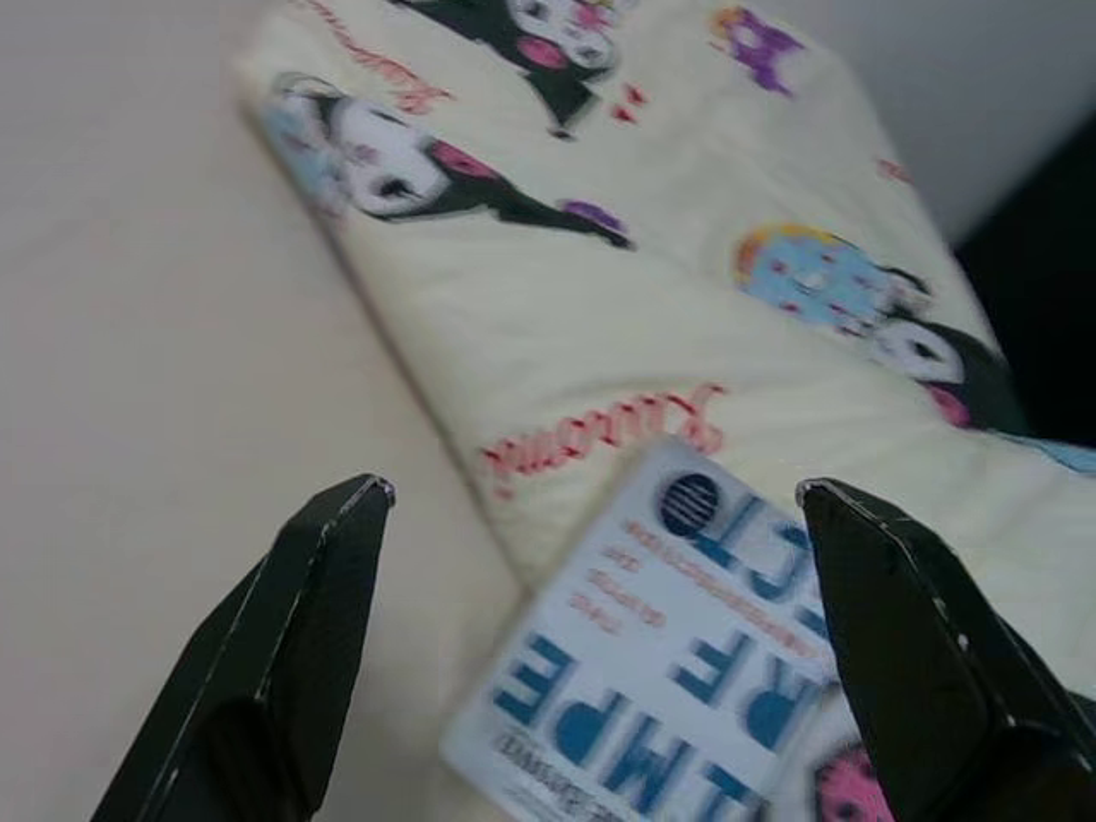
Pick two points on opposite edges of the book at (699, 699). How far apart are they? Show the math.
True size ≈ 13.9 cm
Edge pixels: (544, 588), (785, 761)
Apparent size = √((785 − 544)² + (761 − 588)²) = 297 px
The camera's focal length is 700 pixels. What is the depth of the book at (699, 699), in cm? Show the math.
Distance from the camera = focal length × true size ÷ apparent size = 700 × 13.9 ÷ 297 = 32.8 cm
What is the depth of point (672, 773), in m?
0.33
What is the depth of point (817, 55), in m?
0.81
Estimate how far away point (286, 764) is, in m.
0.07
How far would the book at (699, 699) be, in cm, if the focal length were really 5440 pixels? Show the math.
Distance from the camera = focal length × true size ÷ apparent size = 5440 × 13.9 ÷ 297 = 254.6 cm
